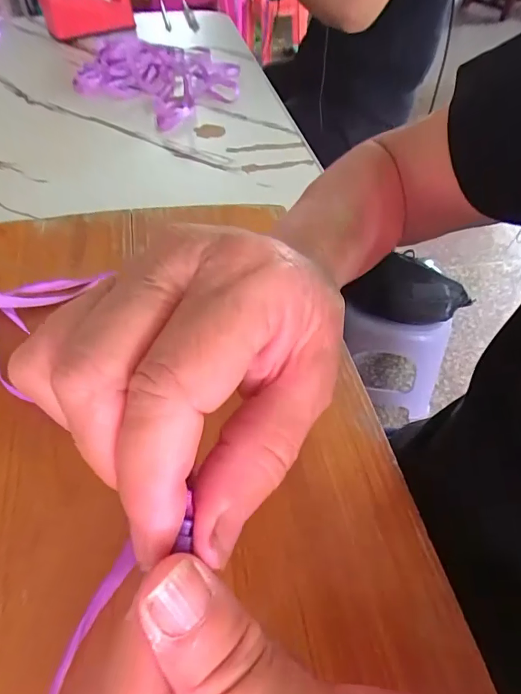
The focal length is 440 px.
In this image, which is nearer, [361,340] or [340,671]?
[340,671]

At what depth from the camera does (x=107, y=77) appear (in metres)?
0.659

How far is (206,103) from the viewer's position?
2.110 ft

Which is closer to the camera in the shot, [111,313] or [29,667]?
[111,313]

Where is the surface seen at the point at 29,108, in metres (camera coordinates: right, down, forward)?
(-0.329, -0.340, 0.629)

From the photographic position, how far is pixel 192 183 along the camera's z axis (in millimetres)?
561

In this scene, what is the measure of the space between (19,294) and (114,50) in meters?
0.591

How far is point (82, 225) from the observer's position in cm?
37.5

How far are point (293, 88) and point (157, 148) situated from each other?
0.466 metres

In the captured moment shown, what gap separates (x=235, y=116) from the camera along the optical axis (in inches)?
24.24

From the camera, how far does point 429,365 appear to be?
1006 mm

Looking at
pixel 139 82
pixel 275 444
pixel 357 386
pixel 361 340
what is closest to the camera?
pixel 275 444

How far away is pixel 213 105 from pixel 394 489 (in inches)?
23.64

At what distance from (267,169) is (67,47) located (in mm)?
535

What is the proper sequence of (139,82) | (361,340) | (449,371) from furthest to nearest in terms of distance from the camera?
(449,371) → (361,340) → (139,82)

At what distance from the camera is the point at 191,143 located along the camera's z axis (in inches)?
22.20

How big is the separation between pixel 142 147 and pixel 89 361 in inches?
21.64

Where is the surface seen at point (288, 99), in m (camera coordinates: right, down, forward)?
(0.059, -0.519, 0.926)

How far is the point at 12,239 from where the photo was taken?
1.182 feet

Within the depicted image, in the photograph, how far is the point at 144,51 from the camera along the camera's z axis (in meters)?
0.698

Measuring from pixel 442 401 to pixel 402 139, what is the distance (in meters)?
0.976

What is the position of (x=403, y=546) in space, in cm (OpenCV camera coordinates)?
(7.5, 10.4, 23.1)
